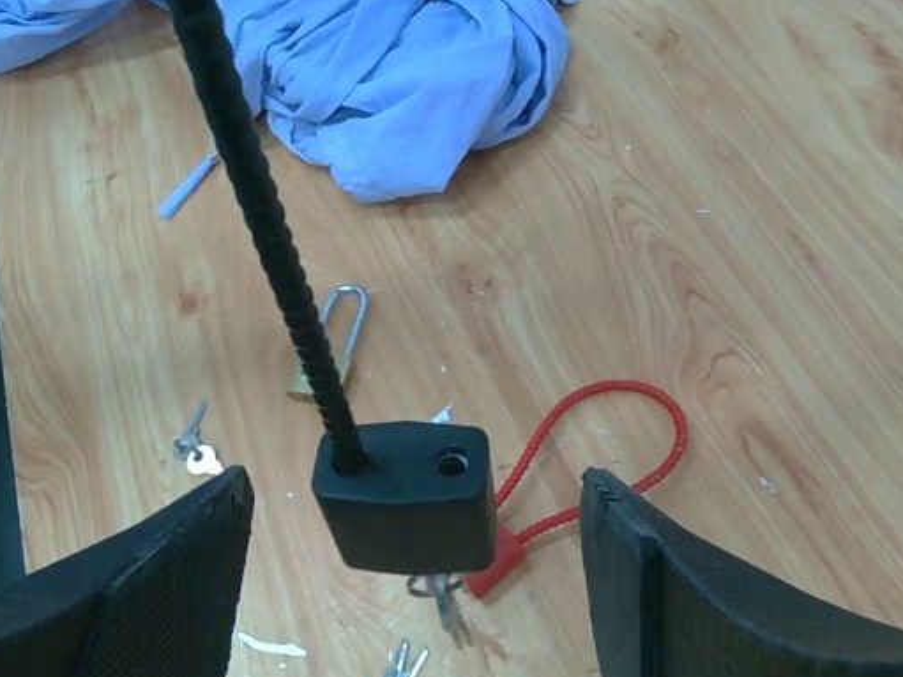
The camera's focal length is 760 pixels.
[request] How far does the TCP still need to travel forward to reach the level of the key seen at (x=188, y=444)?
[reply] 15.5 cm
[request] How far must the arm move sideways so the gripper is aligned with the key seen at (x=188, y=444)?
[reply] left 13.3 cm
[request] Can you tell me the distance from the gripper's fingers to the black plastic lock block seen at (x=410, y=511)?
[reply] 0.7 cm
